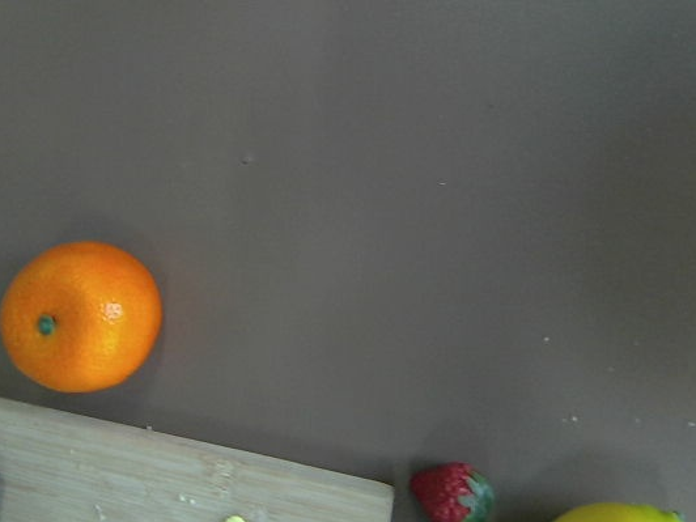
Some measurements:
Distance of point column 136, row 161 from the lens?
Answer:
about 321 millimeters
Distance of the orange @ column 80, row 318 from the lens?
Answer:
about 270 millimeters
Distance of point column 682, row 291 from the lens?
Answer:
about 283 millimeters
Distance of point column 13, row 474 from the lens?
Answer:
about 316 millimeters
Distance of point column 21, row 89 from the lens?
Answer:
about 329 millimeters
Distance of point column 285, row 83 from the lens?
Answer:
about 306 millimeters
